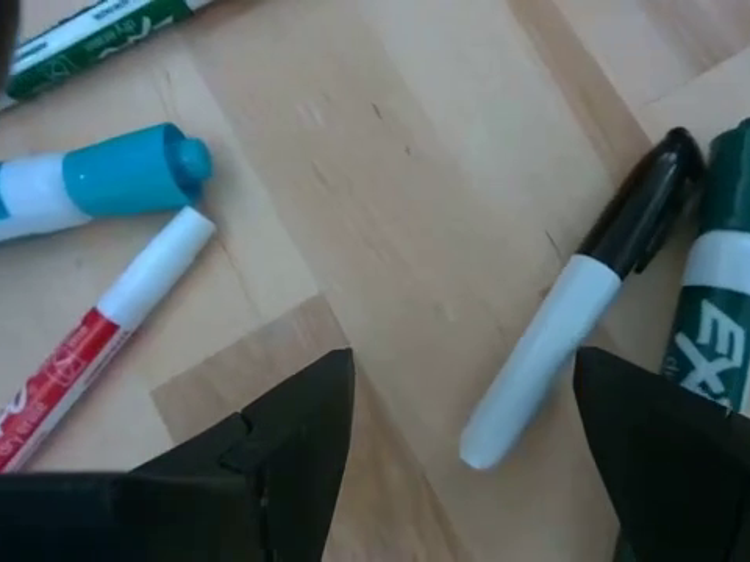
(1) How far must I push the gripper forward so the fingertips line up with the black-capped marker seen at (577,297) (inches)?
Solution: 0.2in
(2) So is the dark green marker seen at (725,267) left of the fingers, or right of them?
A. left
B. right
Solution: B
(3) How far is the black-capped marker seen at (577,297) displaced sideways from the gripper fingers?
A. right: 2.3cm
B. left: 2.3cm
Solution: A
